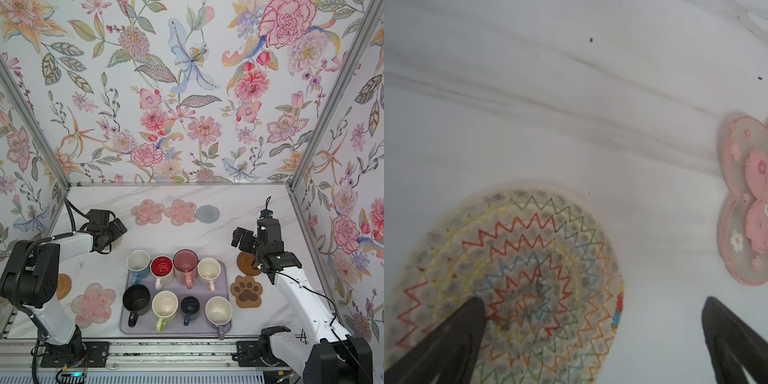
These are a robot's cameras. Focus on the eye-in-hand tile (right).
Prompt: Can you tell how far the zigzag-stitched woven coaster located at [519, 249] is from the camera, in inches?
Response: 4.5 in

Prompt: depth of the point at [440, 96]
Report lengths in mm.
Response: 110 mm

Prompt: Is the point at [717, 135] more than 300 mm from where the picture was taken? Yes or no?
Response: no

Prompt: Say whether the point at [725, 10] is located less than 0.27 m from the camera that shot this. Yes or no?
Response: yes

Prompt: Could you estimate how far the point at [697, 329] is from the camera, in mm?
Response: 142 mm

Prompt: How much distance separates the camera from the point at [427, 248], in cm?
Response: 10.4 cm

